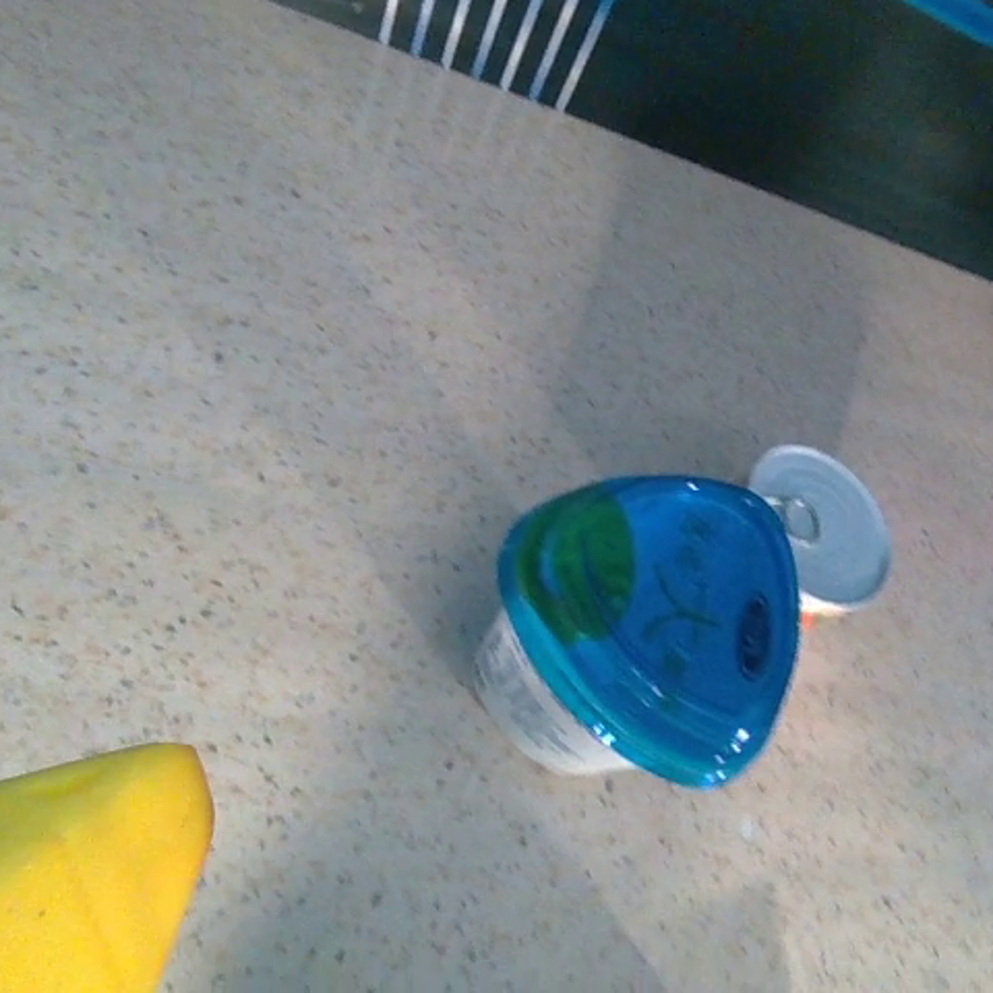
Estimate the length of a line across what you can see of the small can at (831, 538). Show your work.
True span ≈ 7.6 cm
Edge pixels: (793, 445), (860, 606)
Span in pixels = √((860 - 793)² + (606 - 445)²) = 174 px
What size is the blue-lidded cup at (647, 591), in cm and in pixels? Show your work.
True span ≈ 8.8 cm
Edge pixels: (647, 476), (647, 770)
Span in pixels = 770 - 476 = 294 px
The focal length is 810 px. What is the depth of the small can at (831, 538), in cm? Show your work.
Distance = focal length × true span / span in pixels = 810 × 7.6 / 174 = 35.4 cm
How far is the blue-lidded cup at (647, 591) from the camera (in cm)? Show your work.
Distance = focal length × true span / span in pixels = 810 × 8.8 / 294 = 24.2 cm
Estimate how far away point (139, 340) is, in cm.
31.7
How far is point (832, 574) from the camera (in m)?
0.334
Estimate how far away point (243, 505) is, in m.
0.304
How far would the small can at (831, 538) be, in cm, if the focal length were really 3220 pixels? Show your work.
Distance = focal length × true span / span in pixels = 3220 × 7.6 / 174 = 140.6 cm
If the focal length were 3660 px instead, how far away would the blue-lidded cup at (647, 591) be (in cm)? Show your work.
Distance = focal length × true span / span in pixels = 3660 × 8.8 / 294 = 109.6 cm
